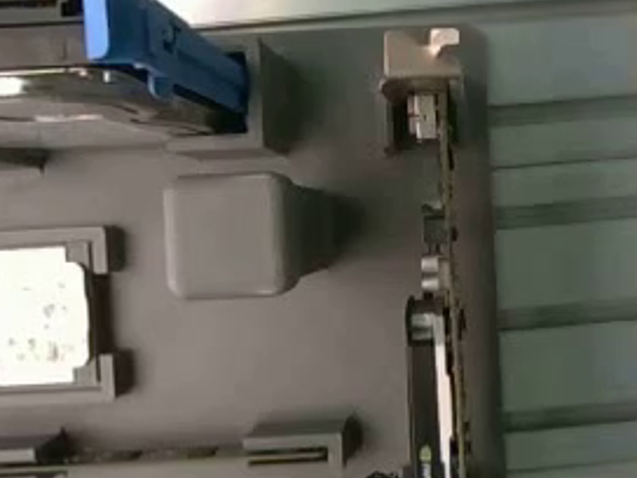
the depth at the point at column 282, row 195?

Approx. 217 millimetres

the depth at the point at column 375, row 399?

Approx. 357 millimetres

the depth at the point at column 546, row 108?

Approx. 349 millimetres

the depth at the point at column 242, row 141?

Approx. 321 millimetres

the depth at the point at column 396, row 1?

Approx. 357 millimetres

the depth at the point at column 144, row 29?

Approx. 213 millimetres

